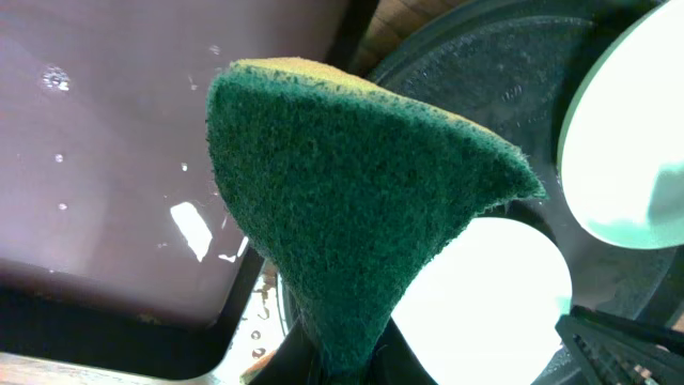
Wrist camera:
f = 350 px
distance from point (x=450, y=307) to point (x=264, y=354) in millimetres?
Answer:
143 mm
Distance from point (x=388, y=233) to point (x=390, y=36) in millimetres?
Answer:
172 mm
what is distance between point (x=21, y=123) and point (x=386, y=67)
In millimetres, please.
Answer:
192 mm
Say the depth of point (x=450, y=307). In millimetres, please.
Answer:
264 mm
What is the depth value of point (x=21, y=123) in millimetres?
Answer:
175 mm
Which has the lower depth value, point (x=388, y=233) or point (x=264, y=354)?
Answer:
point (x=388, y=233)
